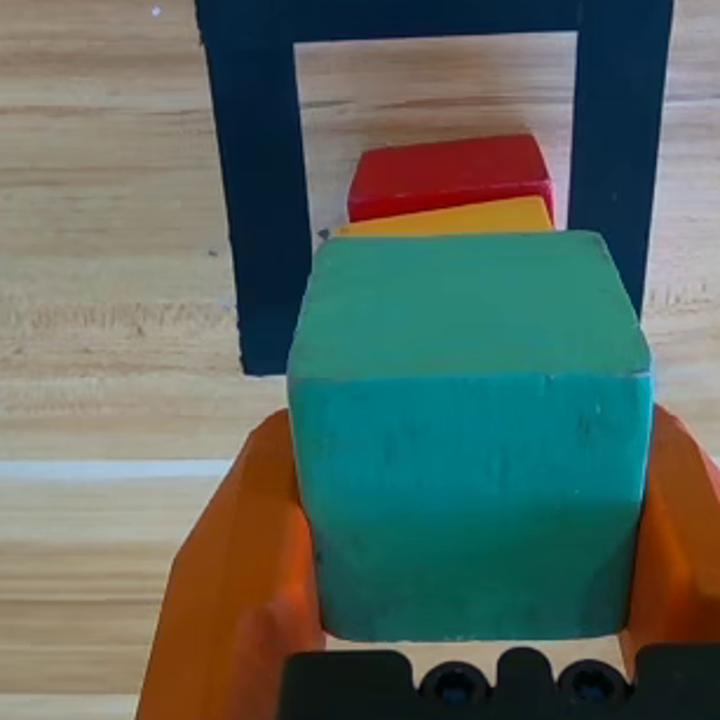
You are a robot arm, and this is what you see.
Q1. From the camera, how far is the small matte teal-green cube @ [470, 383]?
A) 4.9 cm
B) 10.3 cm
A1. B)

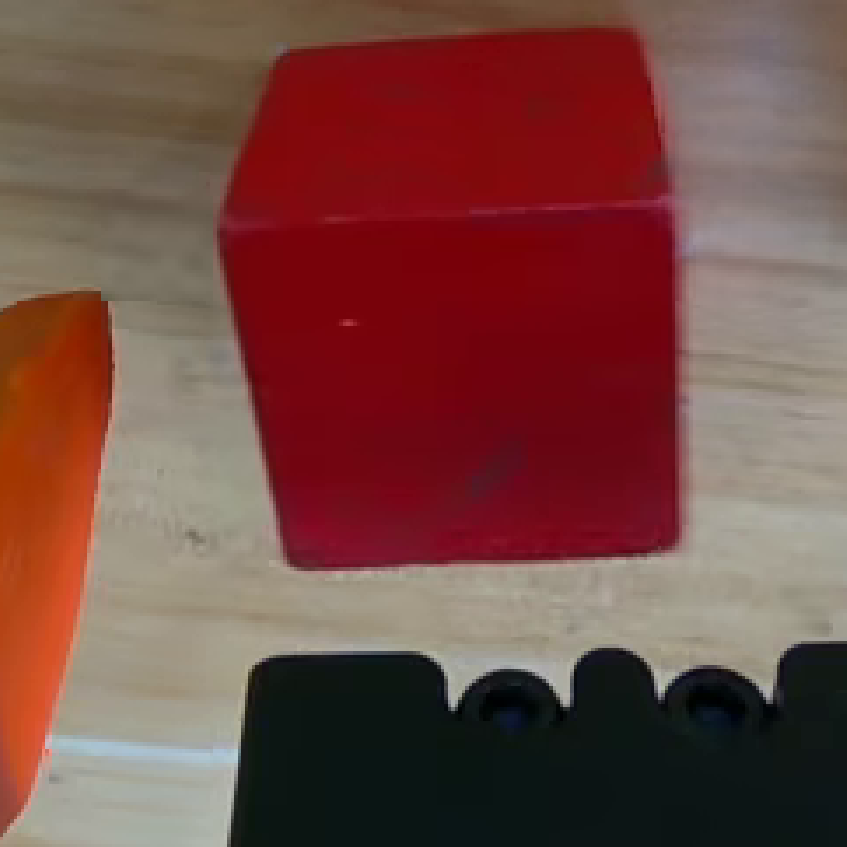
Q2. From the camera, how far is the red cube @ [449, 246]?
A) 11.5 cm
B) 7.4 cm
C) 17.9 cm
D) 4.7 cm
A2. A)

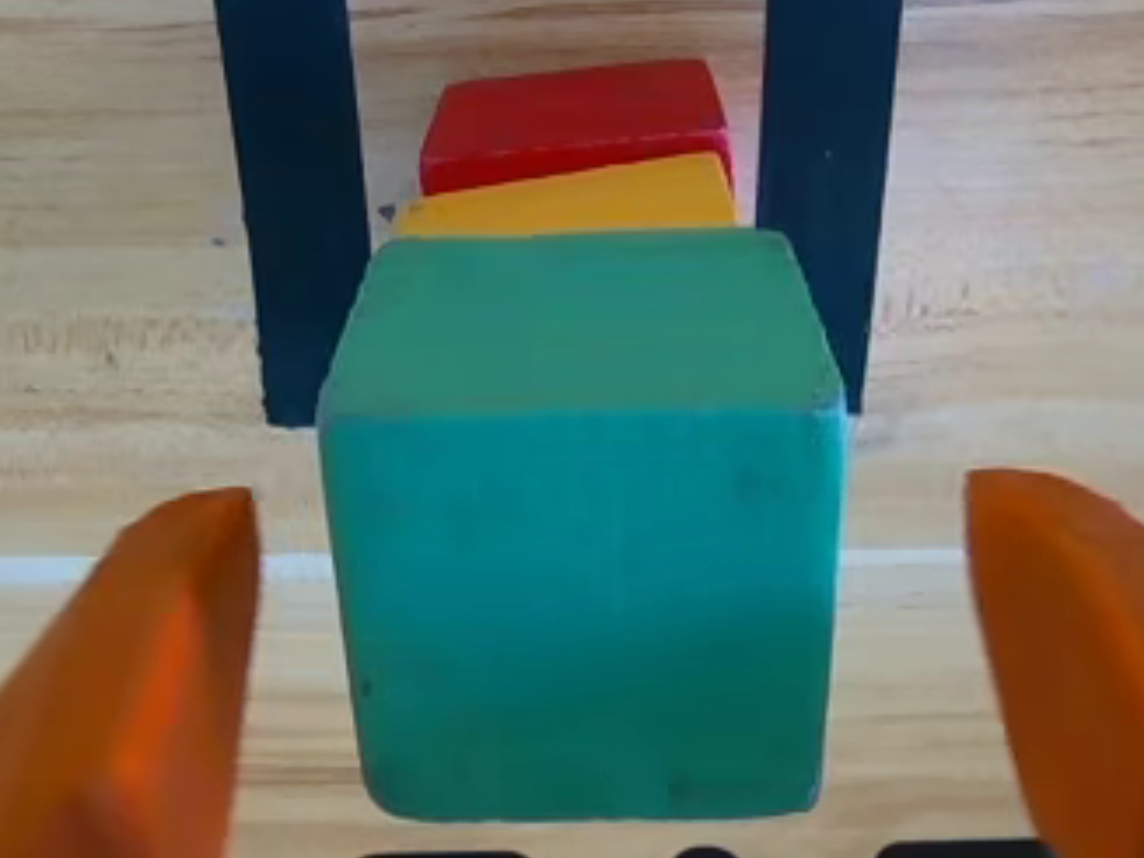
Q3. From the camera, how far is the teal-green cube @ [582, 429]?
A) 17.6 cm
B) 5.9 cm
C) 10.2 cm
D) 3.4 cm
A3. C)

